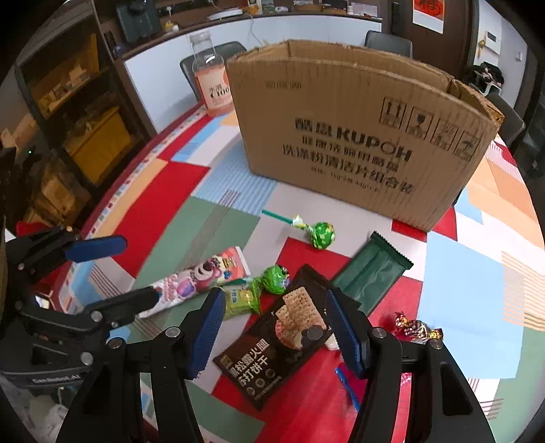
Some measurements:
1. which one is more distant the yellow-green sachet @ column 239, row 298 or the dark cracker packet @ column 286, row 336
yellow-green sachet
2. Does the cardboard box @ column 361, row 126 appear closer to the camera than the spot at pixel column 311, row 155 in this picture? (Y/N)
Y
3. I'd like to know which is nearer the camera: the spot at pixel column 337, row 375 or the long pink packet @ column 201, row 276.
spot at pixel column 337, row 375
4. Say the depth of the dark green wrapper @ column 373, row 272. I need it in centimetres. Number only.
17
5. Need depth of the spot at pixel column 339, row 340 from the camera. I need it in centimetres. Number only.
9
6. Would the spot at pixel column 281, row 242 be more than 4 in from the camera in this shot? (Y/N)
Y
